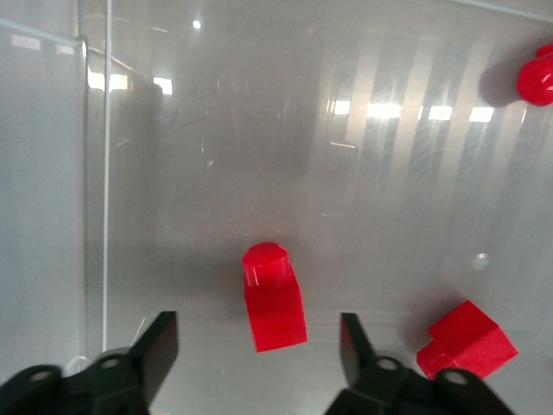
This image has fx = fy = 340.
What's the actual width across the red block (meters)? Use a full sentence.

The red block is approximately 0.032 m in width.

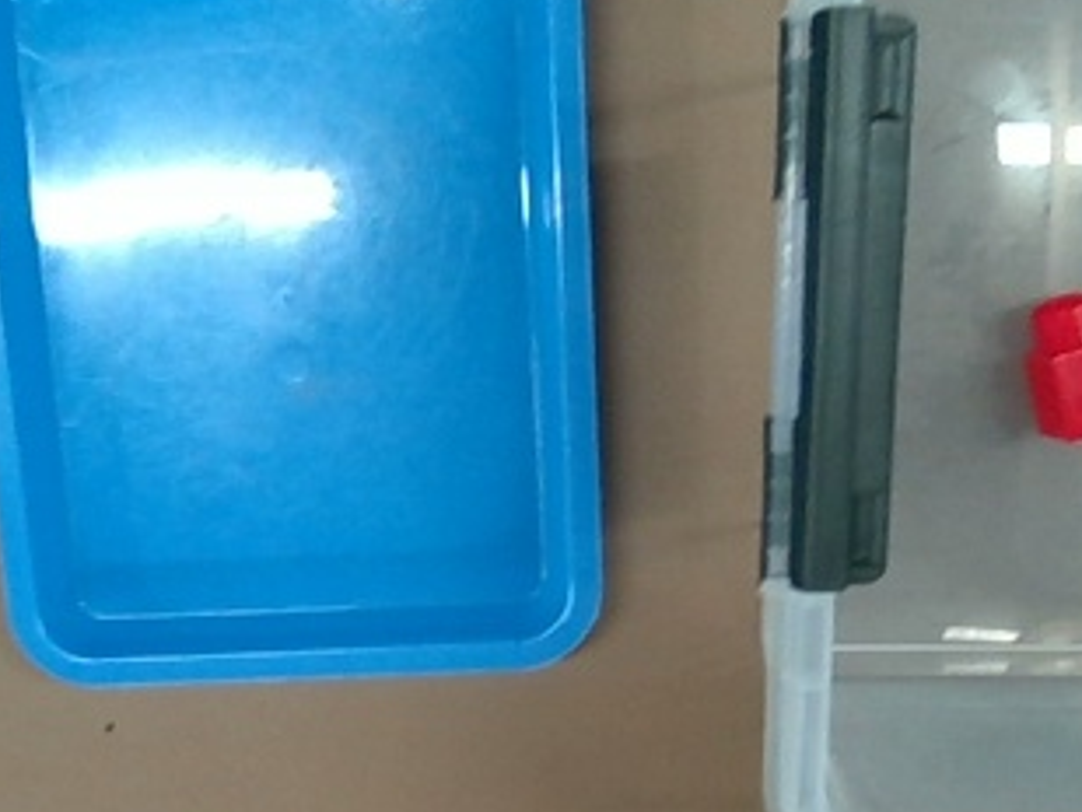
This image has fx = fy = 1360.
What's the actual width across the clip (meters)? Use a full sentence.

The clip is approximately 0.031 m in width.

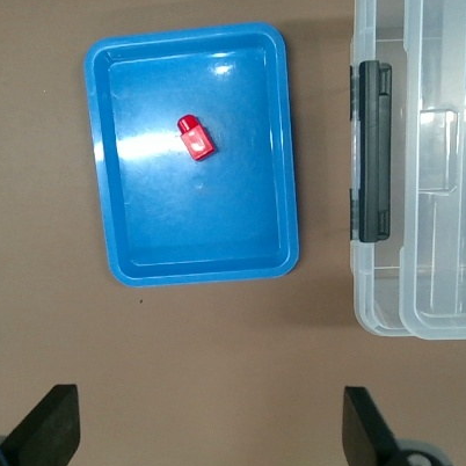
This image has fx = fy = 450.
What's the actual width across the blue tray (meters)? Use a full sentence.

The blue tray is approximately 0.267 m in width.

